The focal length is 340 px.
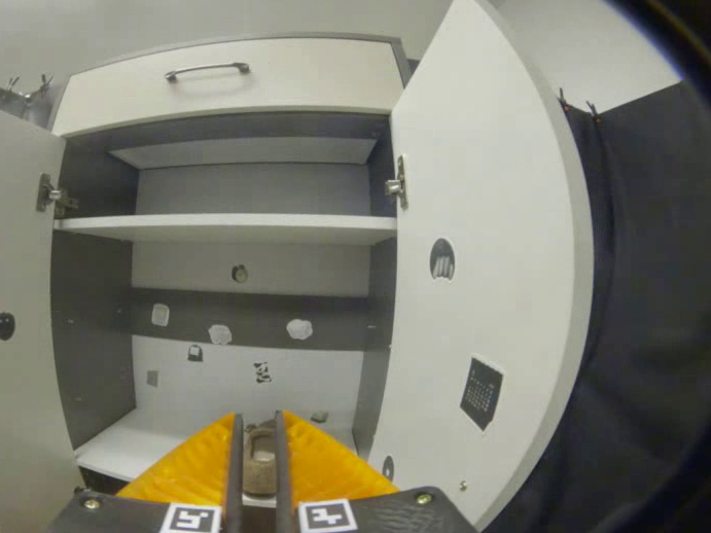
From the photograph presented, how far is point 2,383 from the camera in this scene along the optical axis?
18.5 centimetres

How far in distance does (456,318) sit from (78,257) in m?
0.527

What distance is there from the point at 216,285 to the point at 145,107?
41.3 cm

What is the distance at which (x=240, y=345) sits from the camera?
0.613 metres

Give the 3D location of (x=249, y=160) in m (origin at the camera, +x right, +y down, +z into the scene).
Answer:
(-0.194, -0.238, 0.586)

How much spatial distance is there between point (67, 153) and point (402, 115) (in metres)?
0.467

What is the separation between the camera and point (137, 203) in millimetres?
581

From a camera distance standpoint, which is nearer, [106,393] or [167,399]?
[106,393]

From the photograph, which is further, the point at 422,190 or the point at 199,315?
the point at 199,315

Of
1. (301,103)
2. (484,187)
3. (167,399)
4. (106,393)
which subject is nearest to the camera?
(484,187)

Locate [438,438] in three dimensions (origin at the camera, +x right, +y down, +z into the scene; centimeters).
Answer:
(6.9, 13.3, 20.2)

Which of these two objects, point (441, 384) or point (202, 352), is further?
point (202, 352)

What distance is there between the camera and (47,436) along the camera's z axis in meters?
0.243

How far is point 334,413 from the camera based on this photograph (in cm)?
63.9

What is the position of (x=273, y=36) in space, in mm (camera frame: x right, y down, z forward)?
(-82, -374, 355)

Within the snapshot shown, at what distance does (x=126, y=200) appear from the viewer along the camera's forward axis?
20.88 inches

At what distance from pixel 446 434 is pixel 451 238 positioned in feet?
0.496

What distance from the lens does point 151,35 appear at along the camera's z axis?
82.5 cm

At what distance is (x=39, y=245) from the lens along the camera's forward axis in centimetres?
27.7

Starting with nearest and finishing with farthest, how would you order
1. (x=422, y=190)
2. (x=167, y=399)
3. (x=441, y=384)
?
(x=441, y=384)
(x=422, y=190)
(x=167, y=399)

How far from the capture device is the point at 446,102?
0.214 m

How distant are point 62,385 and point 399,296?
497 millimetres

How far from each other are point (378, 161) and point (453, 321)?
384 mm
